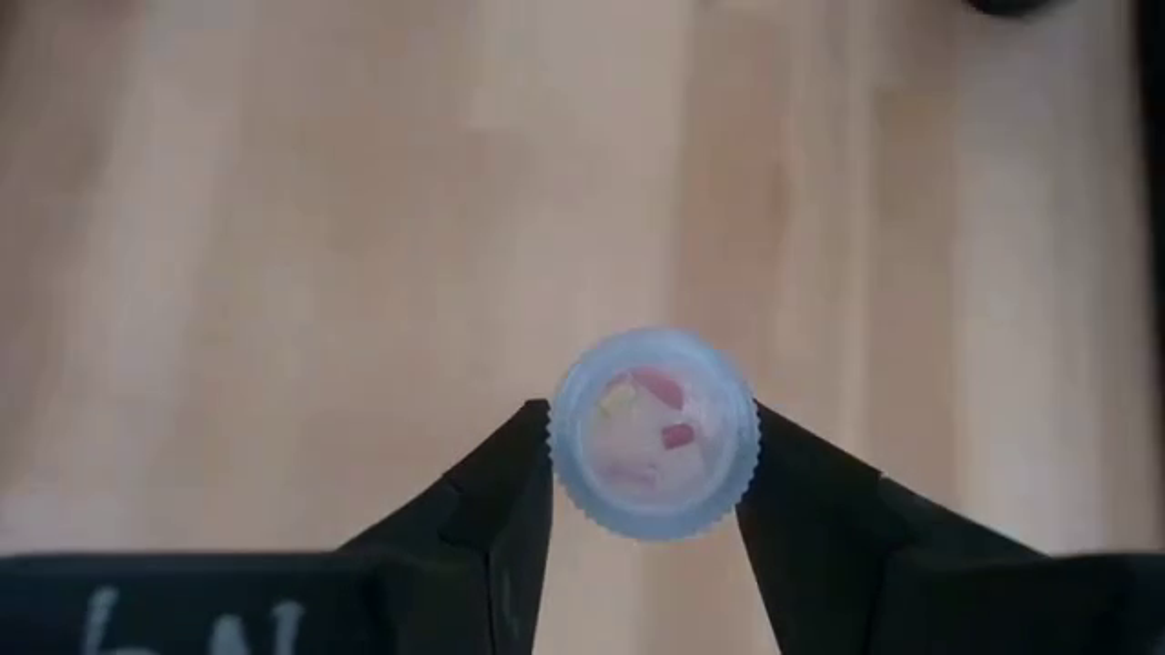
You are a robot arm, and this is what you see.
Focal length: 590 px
estimated width of the cap (centimeters) = 3
the cap depth (from camera) (centimeters) = 8
